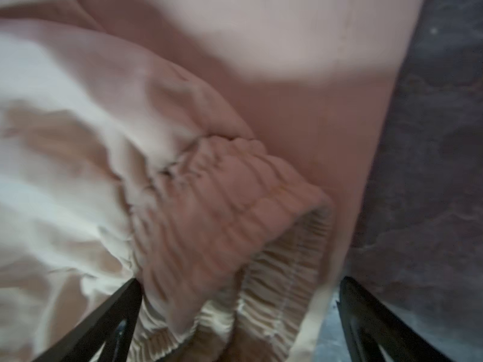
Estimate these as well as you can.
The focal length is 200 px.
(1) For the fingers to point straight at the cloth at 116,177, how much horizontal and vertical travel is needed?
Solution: 5.0 cm left; 4.8 cm up
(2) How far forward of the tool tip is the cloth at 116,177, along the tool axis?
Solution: ~1.6 cm
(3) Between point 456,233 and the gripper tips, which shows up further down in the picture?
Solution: the gripper tips
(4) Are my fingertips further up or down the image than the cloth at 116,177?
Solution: down
